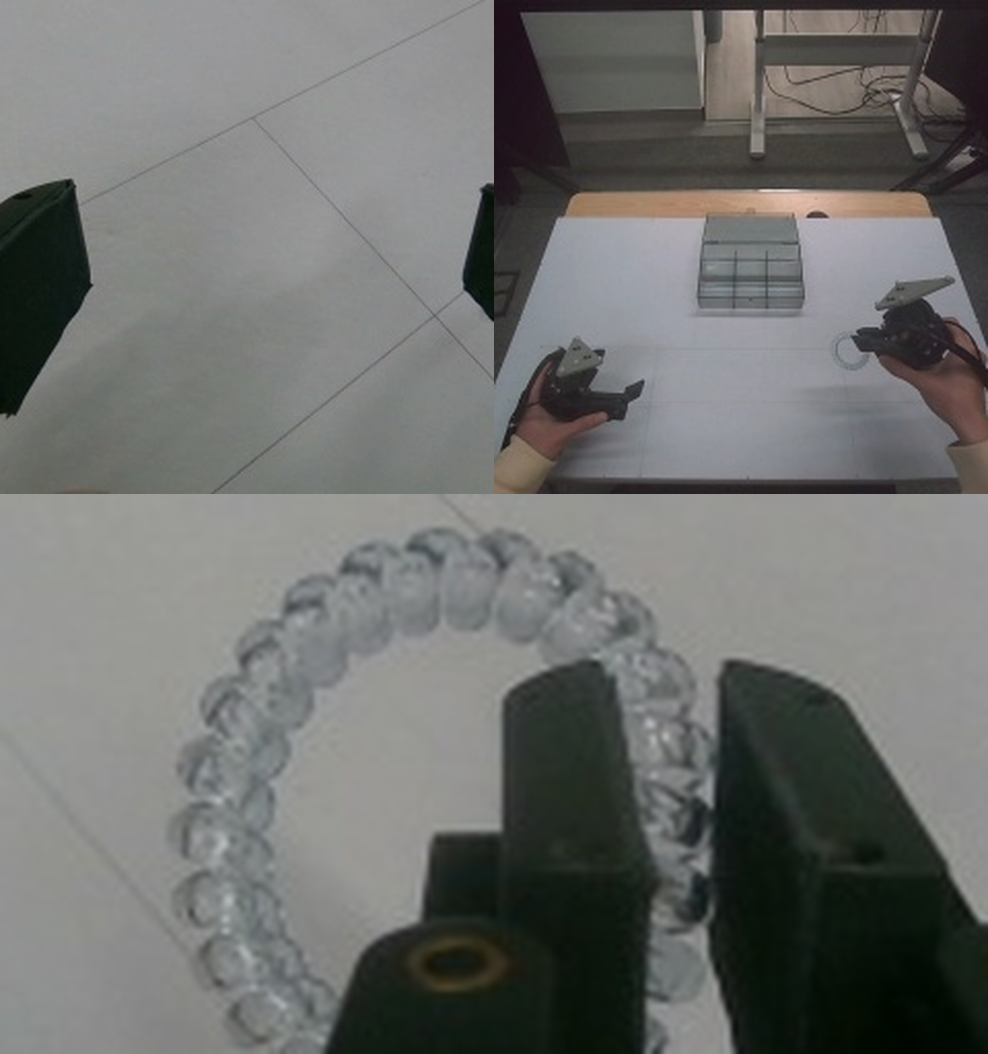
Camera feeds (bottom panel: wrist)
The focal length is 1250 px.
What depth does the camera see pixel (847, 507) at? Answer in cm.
23.7 cm
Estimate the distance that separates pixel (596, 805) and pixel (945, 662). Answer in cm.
16.3 cm
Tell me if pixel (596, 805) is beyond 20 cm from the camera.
no
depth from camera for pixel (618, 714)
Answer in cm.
9.7 cm
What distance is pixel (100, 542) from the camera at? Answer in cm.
24.8 cm
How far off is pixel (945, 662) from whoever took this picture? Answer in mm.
227 mm
